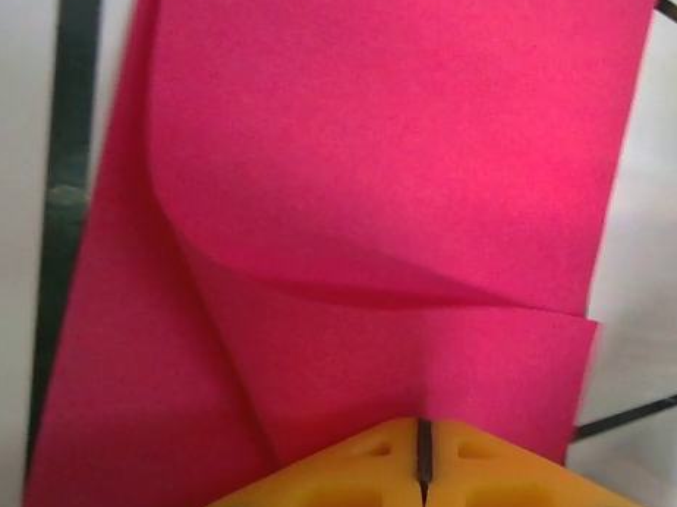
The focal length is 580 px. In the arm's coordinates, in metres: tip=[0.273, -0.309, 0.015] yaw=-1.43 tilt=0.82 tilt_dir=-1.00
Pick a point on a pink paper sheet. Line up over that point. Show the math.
Pink paper sheet: at (342, 235)
Where the gripper would land: (408, 440)
Error right in the picture ≈ -0.012 m
Error up in the picture ≈ 0.036 m
Picture right, in the arm's axes = (cos(yaw), sin(yaw)) = (cos(-1.43), sin(-1.43)) = (0.140, -0.990)
Picture up, in the arm's axes = (-sin(yaw), cos(yaw)) = (0.990, 0.140)
Move = error right · picture right + error up · picture up = -0.012 · (0.140, -0.990) + 0.036 · (0.990, 0.140) = (0.034, 0.017) m
Target = tip + move = (0.273, -0.309) + (0.034, 0.017) = (0.307, -0.292) m
Length of the move = √(0.034² + 0.017²) = 0.038 m
Lined up already (within 0.02 m)? 0.038 ≥ 0.02, so no
